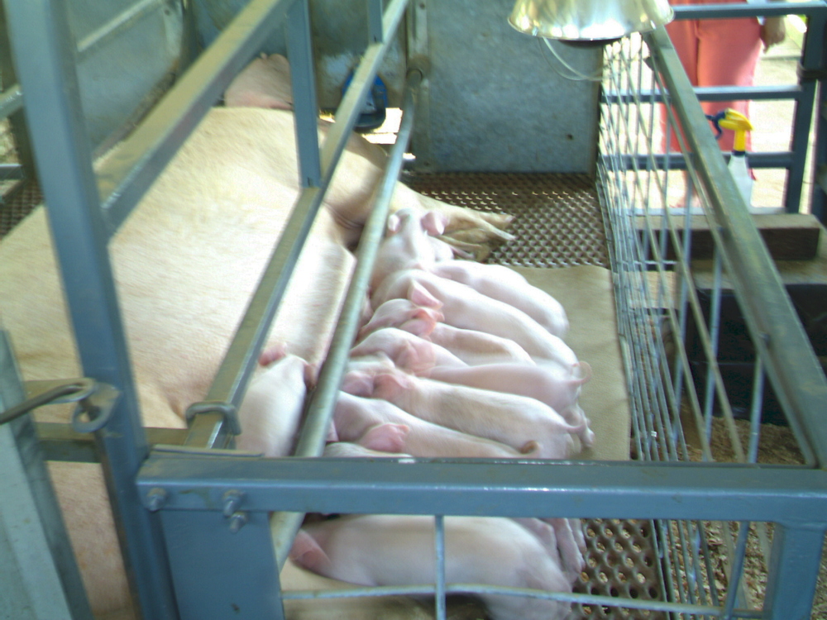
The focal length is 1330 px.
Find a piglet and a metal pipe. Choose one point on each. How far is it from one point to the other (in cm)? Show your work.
Piglet: pixel (470, 410), depth ≈ 226.1 cm
Metal pipe: pixel (345, 323), depth ≈ 231.9 cm
Gap in the image plane ≈ 26.2 cm
Depth gap = 231.9 - 226.1 = 5.8 cm
Straight-line distance = √(gap in the image plane² + depth gap²) = √(26.2² + 5.8²) = 26.8 cm
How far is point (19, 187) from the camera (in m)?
2.85
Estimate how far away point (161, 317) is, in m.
2.29
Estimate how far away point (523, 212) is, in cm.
297.4
